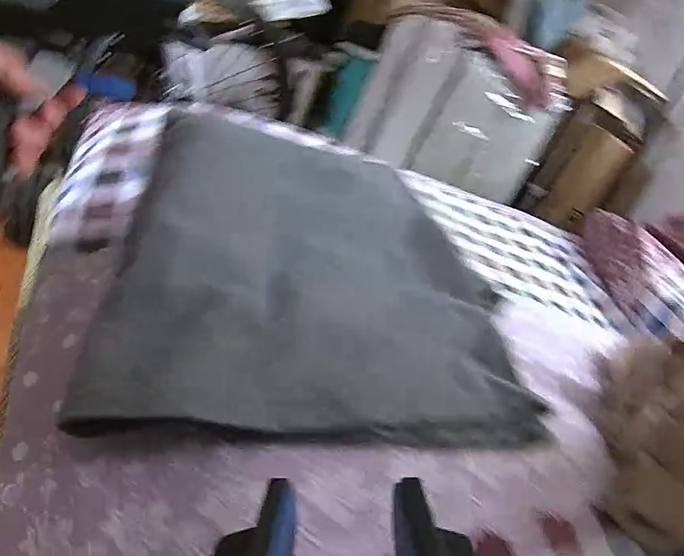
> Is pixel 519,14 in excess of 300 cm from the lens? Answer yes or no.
no
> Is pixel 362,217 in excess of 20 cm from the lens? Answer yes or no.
yes
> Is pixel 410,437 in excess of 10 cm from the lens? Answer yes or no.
yes
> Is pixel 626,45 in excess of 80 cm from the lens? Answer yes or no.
yes
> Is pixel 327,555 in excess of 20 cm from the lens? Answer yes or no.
no
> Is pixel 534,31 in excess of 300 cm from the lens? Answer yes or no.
no
